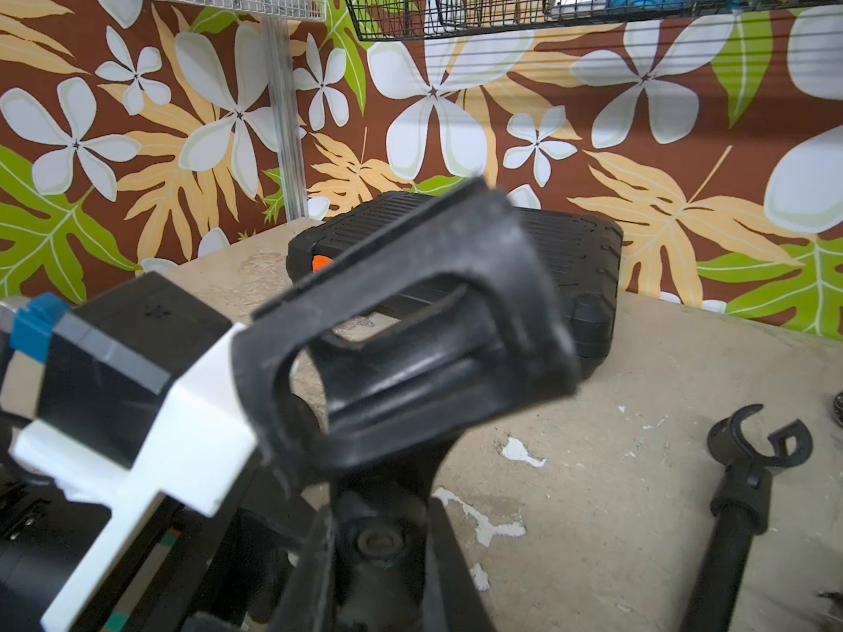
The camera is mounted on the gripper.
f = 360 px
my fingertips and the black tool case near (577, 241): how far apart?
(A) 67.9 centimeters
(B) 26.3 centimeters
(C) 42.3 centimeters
C
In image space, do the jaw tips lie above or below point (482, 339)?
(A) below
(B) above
A
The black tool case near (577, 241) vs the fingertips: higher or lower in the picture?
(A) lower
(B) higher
B
